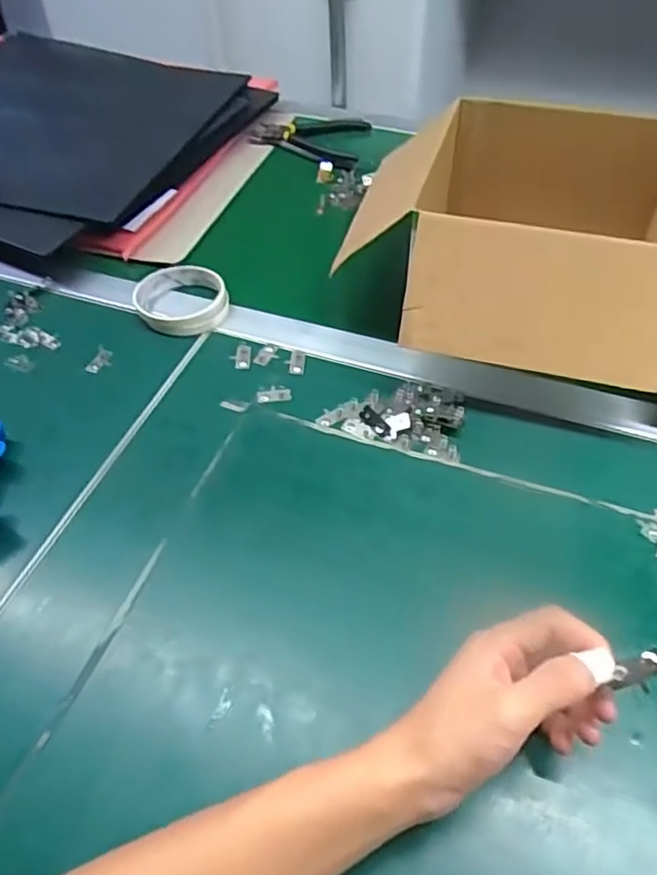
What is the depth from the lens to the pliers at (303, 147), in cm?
86.1
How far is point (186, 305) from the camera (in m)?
0.63
